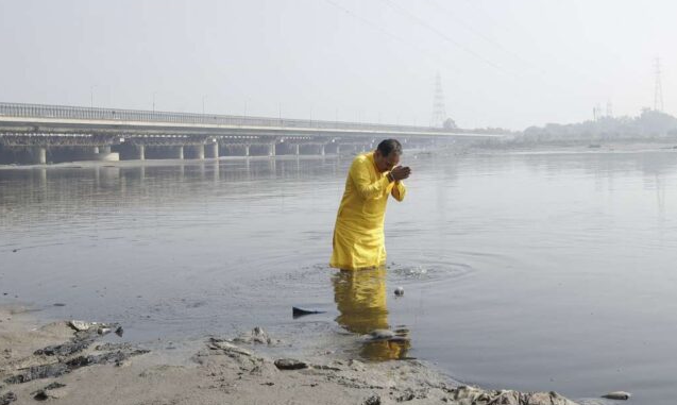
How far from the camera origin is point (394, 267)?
10.4 m

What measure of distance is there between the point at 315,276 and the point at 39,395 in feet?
17.4

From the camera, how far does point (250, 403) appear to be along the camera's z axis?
15.4ft

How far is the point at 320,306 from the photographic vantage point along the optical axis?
807 centimetres

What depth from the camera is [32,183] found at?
3795 cm

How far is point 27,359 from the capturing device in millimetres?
6091

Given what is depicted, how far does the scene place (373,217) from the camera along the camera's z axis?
9548 millimetres

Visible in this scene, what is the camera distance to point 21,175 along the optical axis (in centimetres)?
4758

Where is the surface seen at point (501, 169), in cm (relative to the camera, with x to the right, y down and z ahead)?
(995, -201, 4571)

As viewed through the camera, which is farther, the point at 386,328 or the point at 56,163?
the point at 56,163

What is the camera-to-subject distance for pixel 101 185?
3517 cm

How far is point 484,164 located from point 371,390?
5399cm

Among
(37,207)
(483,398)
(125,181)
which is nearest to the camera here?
(483,398)

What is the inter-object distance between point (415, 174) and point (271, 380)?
37265 mm

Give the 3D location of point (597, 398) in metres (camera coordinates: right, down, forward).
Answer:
(1.71, 1.29, 4.92)

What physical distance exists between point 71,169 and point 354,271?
55.0m

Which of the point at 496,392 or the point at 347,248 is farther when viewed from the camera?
the point at 347,248

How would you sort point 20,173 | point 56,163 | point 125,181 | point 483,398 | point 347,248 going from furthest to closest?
point 56,163
point 20,173
point 125,181
point 347,248
point 483,398

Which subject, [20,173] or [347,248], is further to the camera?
[20,173]

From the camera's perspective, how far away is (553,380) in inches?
210

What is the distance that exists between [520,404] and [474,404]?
28cm

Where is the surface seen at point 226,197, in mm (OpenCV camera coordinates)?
(-3887, -185, 26327)

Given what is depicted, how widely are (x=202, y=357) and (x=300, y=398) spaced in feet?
4.78
